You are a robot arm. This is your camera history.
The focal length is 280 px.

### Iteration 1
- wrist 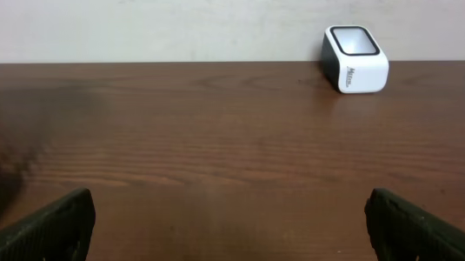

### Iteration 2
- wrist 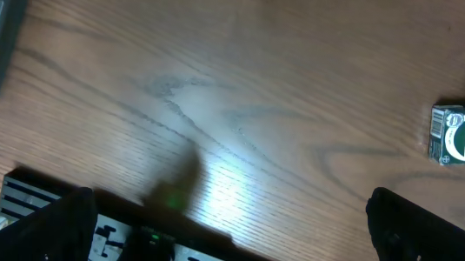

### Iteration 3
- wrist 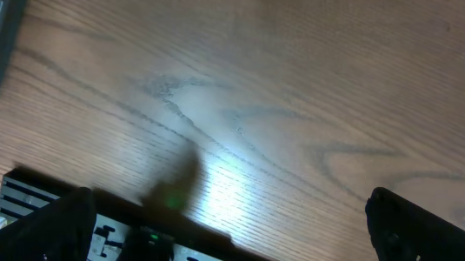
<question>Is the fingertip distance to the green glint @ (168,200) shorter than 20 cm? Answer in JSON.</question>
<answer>{"value": false}</answer>
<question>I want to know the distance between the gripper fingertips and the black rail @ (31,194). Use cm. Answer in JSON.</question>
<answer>{"value_cm": 36.8}</answer>
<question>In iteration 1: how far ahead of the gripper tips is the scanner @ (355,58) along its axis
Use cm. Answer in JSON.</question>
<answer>{"value_cm": 38.3}</answer>
